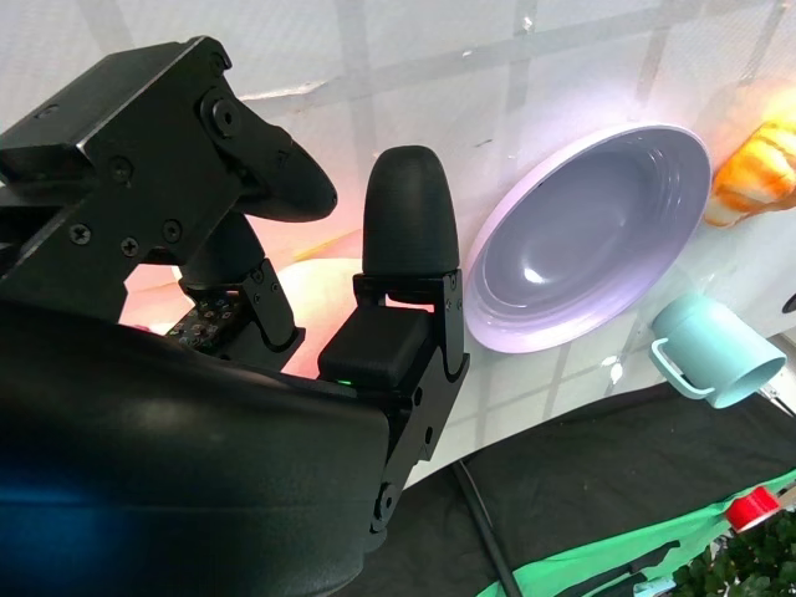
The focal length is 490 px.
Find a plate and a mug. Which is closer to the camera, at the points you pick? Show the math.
Plate: at (648, 167), depth: about 31.9 cm
Mug: at (717, 350), depth: about 44.3 cm
Depths: 31.9 < 44.3
Answer: plate
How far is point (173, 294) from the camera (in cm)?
26.3
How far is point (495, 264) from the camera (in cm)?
34.3
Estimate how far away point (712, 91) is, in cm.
32.6
